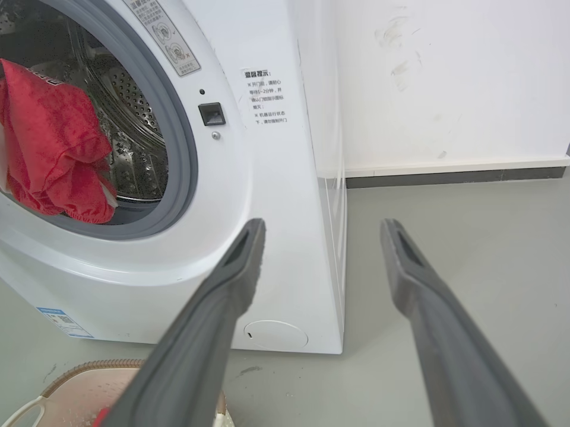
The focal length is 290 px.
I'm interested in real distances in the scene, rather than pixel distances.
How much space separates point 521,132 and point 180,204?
3.019 feet

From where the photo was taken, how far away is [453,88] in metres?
0.735

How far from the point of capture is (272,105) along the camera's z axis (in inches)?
10.42

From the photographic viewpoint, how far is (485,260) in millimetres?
648

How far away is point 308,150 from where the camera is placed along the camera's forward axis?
0.939 ft

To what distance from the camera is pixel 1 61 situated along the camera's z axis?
31.7 centimetres

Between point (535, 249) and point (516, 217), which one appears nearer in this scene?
point (535, 249)

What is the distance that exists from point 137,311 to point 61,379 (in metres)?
0.139

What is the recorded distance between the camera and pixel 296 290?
0.429m

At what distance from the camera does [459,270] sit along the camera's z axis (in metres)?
0.645

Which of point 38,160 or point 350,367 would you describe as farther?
point 350,367

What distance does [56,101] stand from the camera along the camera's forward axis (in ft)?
1.105

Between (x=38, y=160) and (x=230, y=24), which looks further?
(x=38, y=160)

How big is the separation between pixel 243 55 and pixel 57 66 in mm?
524

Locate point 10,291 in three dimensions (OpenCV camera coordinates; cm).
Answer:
(-81.9, 23.4, 92.0)

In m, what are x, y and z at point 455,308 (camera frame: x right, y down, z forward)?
(0.043, 0.024, 0.069)

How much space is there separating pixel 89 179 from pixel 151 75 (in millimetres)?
172

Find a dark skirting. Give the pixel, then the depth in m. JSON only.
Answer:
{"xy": [456, 174], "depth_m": 0.876}
